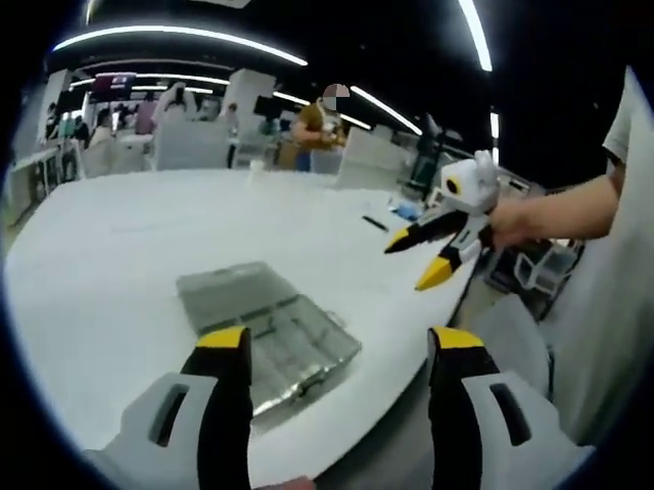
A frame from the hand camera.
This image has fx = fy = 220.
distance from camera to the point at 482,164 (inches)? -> 8.6 in
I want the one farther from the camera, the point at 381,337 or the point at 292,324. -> The point at 381,337
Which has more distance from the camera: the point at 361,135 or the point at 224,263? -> The point at 361,135
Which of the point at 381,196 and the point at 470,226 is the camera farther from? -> The point at 381,196
